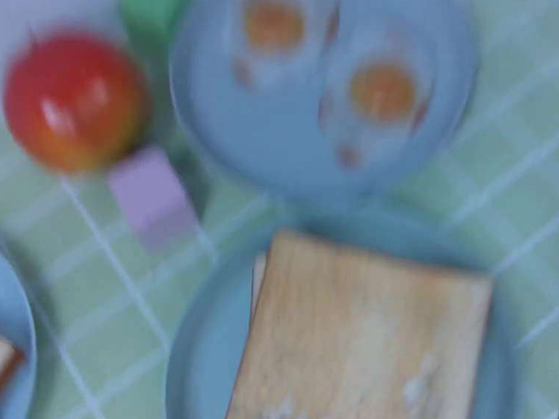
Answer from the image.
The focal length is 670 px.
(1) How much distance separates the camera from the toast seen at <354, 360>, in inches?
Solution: 13.8 in
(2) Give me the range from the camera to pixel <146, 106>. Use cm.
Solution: 44.7 cm
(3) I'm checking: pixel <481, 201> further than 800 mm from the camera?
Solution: No
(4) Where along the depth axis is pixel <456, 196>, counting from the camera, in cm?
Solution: 45.4 cm
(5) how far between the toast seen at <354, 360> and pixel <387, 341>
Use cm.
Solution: 2.1 cm
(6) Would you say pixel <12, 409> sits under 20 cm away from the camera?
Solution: No
